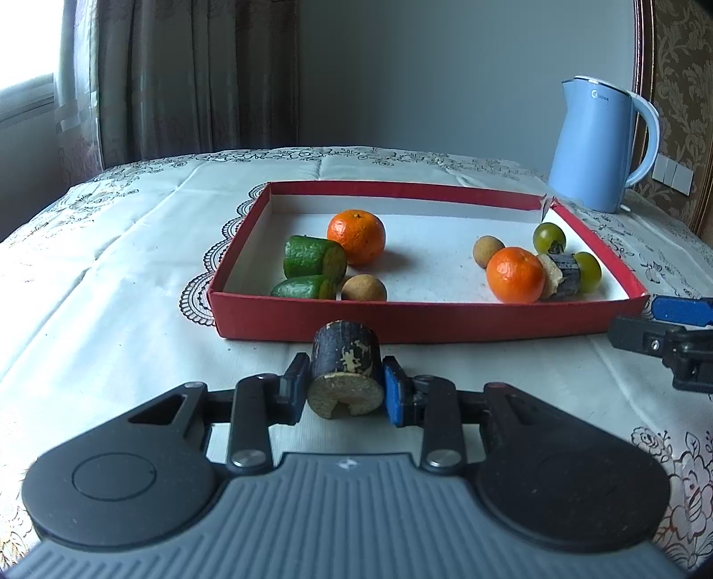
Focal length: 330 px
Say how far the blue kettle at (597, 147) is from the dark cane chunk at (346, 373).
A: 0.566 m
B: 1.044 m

A

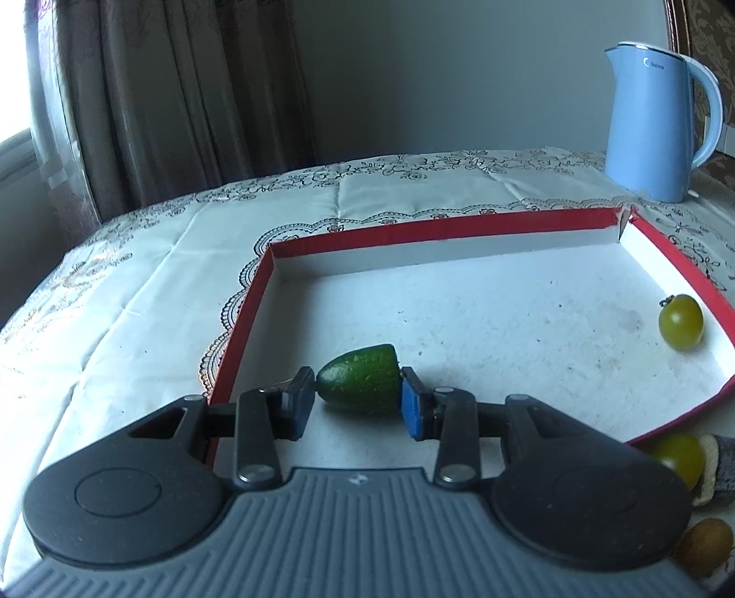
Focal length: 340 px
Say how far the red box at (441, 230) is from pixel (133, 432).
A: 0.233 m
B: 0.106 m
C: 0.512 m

A

